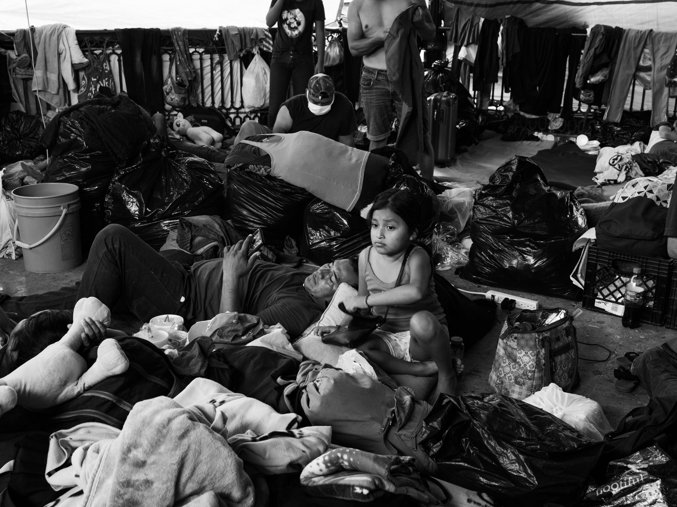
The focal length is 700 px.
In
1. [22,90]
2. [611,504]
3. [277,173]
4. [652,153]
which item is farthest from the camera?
[22,90]

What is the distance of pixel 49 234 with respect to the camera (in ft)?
15.0

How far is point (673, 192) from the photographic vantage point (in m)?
2.60

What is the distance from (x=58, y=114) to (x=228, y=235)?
5.21 ft

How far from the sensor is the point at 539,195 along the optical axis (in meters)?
4.34

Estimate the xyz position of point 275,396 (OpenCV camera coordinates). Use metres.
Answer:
(-0.24, 0.54, 2.61)

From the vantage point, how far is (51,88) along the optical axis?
8424mm

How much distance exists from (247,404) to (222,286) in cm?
138

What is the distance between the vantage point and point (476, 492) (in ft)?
7.24

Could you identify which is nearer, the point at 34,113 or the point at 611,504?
the point at 611,504

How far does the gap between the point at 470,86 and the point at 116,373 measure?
9.19m

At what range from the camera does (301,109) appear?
577 centimetres

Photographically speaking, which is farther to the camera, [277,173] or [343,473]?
[277,173]

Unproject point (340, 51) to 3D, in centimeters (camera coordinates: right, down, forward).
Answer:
(2, -282, 972)

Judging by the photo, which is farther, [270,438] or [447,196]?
[447,196]

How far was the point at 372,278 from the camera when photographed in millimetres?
3302

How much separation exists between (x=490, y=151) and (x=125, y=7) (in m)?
6.20

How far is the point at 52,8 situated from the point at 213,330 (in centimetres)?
933

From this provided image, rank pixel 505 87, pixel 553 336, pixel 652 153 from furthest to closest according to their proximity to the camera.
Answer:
1. pixel 505 87
2. pixel 652 153
3. pixel 553 336

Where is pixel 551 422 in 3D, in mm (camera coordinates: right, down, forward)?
(694, 550, 2255)

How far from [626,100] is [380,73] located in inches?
210

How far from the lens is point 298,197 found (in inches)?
182

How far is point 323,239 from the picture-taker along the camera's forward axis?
4.57 m
